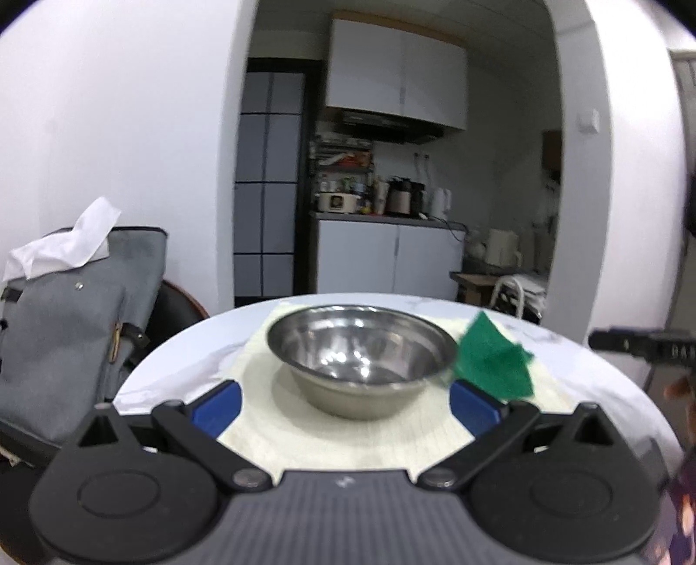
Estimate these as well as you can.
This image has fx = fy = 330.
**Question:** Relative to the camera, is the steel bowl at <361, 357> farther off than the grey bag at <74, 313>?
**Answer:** no

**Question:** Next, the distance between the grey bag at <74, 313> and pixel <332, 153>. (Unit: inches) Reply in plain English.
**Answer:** Somewhere around 79.0 in.

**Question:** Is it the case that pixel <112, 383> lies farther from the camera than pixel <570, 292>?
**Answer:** no

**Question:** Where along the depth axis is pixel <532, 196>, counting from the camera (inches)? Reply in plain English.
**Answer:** Around 81.6 in.

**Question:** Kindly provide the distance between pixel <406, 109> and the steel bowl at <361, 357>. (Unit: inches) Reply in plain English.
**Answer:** Looks like 77.6 in.

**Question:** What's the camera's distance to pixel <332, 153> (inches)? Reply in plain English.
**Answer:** 79.7 in from the camera.

